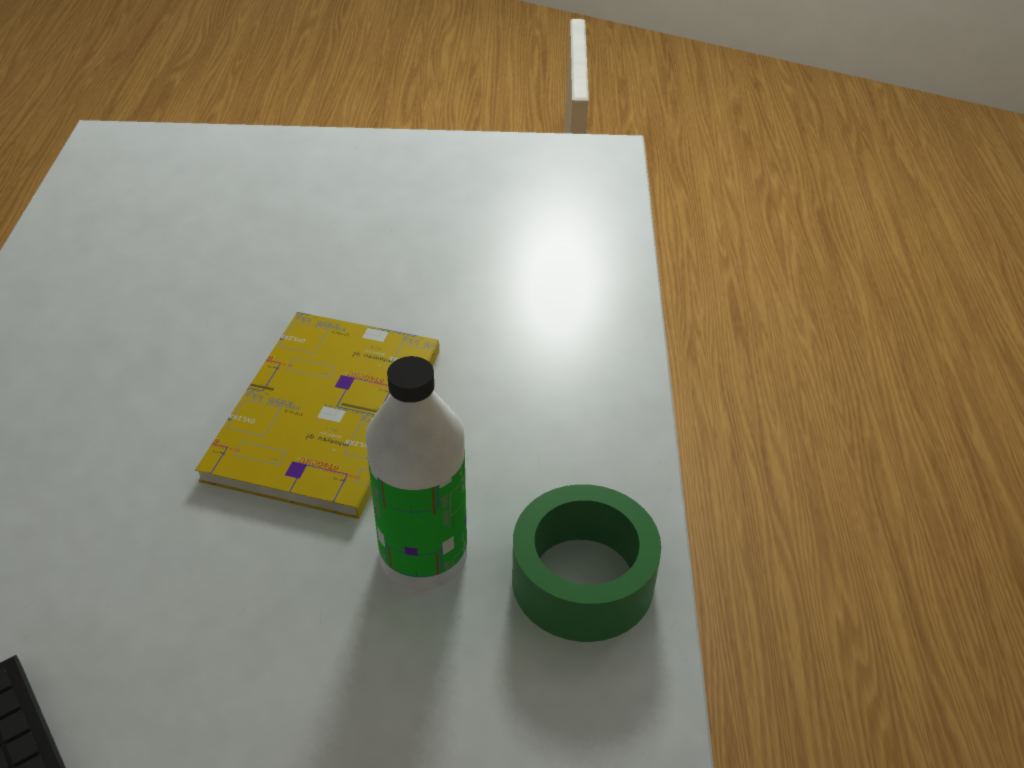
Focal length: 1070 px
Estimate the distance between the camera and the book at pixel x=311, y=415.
Approximately 905 millimetres.
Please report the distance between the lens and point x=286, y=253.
Approximately 1088 millimetres.
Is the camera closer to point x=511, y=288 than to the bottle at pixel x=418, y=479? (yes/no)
No.
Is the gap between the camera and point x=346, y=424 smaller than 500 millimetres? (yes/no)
No.
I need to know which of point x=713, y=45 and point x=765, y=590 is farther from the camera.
Point x=713, y=45.
